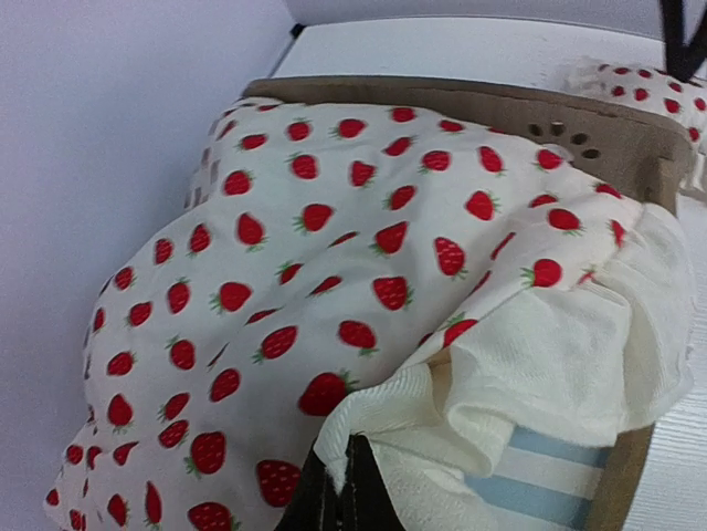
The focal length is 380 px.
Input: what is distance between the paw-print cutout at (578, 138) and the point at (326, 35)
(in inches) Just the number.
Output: 20
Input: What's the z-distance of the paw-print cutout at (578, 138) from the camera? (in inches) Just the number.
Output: 8
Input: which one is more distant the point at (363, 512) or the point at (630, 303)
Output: point at (630, 303)
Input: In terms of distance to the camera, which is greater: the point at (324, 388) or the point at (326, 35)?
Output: point at (326, 35)
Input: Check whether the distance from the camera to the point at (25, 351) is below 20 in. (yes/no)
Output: Yes
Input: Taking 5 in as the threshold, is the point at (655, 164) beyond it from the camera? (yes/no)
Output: Yes
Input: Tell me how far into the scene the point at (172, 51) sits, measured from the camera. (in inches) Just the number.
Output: 17
